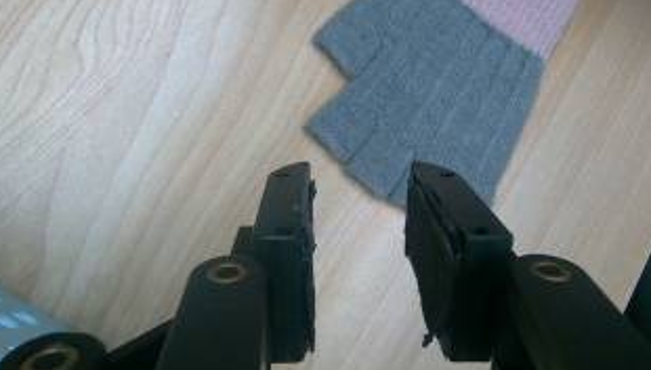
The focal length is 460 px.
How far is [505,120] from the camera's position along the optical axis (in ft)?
0.74

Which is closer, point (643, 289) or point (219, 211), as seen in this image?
point (219, 211)

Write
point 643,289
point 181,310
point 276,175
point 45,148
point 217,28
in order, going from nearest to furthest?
1. point 181,310
2. point 276,175
3. point 45,148
4. point 217,28
5. point 643,289

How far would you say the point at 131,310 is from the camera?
0.18 metres

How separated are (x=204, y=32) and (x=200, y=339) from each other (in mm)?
180

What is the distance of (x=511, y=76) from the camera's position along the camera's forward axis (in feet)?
0.76

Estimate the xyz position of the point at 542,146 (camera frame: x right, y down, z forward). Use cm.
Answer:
(11.0, -2.0, 23.1)

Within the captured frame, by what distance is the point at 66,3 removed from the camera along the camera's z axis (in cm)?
20.4

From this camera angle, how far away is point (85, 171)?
191 mm

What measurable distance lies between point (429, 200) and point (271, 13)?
15.6 cm

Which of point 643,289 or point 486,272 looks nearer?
point 486,272

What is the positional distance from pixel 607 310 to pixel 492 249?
0.02m

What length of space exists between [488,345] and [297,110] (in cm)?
15.1

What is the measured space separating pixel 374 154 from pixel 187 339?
158mm

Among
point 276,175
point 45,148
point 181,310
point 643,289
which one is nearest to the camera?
point 181,310

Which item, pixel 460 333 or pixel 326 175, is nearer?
pixel 460 333

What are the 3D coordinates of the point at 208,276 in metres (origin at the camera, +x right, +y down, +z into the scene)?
(-0.019, 0.015, 0.075)

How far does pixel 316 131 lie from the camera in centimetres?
20.8

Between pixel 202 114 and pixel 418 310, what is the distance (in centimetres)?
13.1

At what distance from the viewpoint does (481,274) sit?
0.259 ft

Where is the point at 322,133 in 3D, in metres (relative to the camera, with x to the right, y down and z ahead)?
(-0.001, -0.023, 0.208)

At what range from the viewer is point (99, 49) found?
20.2 centimetres

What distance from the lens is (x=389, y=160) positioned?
21.0 cm
